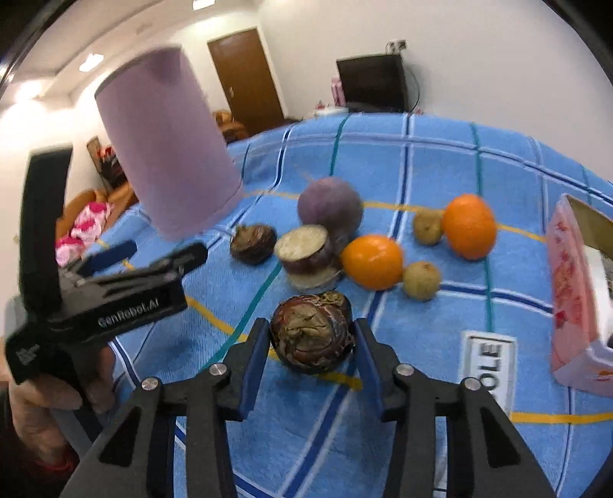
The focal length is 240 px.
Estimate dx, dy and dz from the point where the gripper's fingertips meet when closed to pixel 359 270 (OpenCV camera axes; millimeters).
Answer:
(30, -32, 16)

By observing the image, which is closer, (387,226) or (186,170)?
(387,226)

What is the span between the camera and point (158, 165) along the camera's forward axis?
0.197m

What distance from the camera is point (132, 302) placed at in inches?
3.69

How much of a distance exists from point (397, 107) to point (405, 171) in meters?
1.560

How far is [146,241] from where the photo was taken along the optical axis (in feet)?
0.916

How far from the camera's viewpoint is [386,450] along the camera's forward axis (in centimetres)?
8.3

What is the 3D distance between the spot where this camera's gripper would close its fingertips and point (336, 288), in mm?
42

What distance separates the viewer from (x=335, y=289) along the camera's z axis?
0.162m

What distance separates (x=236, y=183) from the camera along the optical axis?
28.2 centimetres

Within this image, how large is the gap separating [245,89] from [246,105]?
1.056 ft

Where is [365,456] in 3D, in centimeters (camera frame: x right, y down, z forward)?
(2.7, 9.4, 8.4)

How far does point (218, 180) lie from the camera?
250mm

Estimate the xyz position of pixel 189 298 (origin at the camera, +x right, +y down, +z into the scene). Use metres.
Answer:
(-0.100, 0.029, 0.175)

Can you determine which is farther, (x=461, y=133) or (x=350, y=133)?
(x=350, y=133)

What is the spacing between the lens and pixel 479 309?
4.75 inches

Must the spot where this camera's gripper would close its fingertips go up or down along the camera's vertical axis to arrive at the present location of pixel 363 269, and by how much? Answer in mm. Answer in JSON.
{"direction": "up", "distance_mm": 33}

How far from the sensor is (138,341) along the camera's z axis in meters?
0.156

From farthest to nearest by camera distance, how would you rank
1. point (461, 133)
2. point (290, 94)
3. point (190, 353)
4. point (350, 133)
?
point (290, 94) → point (350, 133) → point (461, 133) → point (190, 353)

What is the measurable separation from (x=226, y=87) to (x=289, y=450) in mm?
4557

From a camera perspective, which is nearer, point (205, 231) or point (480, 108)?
point (205, 231)

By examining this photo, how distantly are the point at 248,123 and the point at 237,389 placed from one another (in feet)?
14.854

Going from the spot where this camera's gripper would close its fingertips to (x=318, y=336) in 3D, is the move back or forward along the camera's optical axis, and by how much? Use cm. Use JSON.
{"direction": "back", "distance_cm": 2.5}

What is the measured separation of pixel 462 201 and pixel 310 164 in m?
0.179

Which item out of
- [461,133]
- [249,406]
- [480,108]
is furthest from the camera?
[480,108]

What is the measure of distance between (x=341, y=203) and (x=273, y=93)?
4.488m

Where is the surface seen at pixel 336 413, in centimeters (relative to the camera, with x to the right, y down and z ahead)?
(1.4, 7.8, 10.4)
